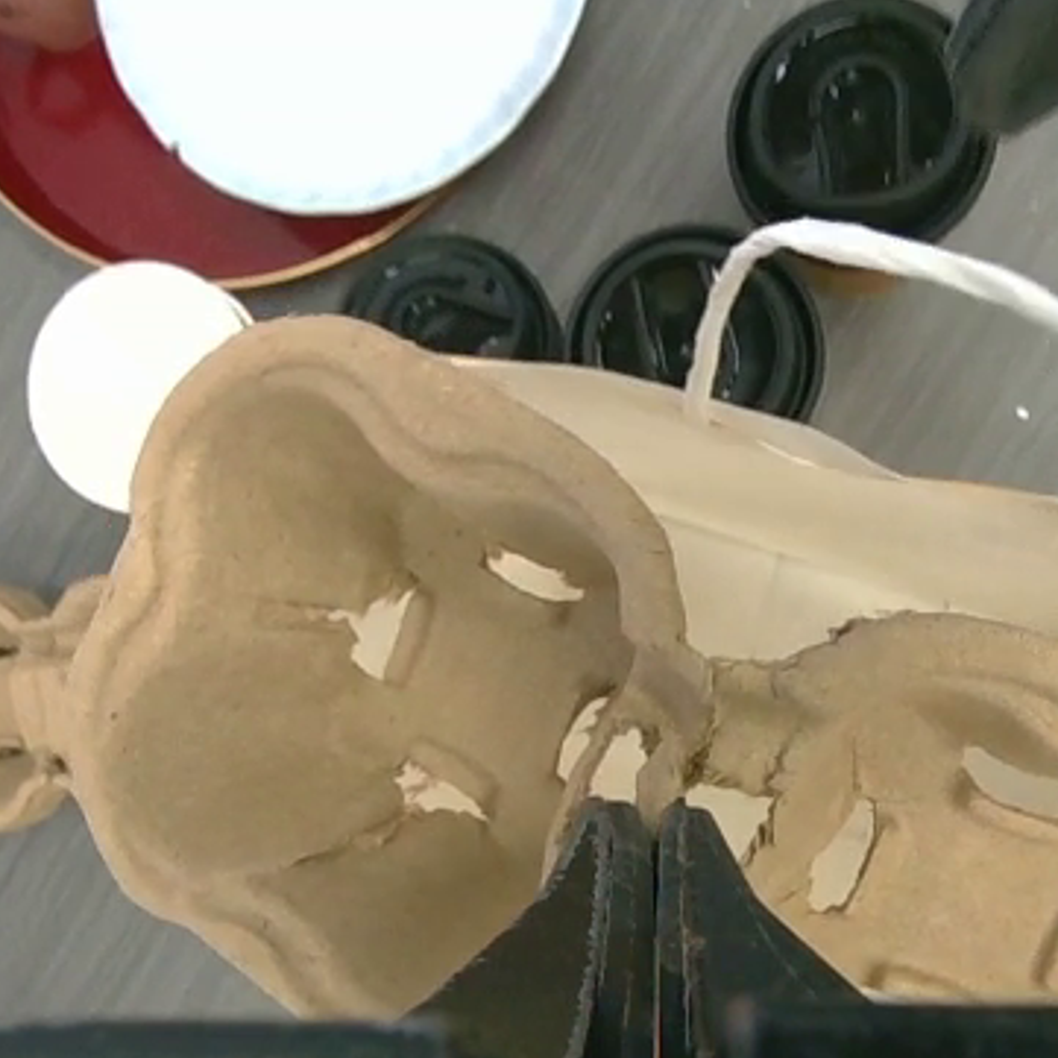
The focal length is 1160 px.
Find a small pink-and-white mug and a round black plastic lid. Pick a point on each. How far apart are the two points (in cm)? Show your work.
Small pink-and-white mug: pixel (39, 7), depth ≈ 46.9 cm
Round black plastic lid: pixel (455, 294), depth ≈ 45.3 cm
Gap across the image ≈ 21.5 cm
Depth gap = 46.9 - 45.3 = 1.6 cm
Distance = sqrt(gap across the image^2 + depth gap^2) = sqrt(21.5^2 + 1.6^2) = 21.6 cm
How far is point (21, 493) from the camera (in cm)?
52.9
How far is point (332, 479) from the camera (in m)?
0.186
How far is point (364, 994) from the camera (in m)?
0.177
